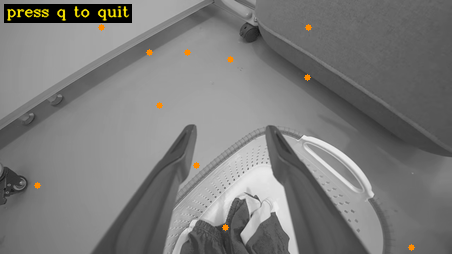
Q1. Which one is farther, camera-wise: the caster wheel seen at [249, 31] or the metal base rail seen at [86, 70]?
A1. the caster wheel

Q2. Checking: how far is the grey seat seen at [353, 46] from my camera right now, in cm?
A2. 29.7 cm

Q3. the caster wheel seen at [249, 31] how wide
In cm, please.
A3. 6.2 cm

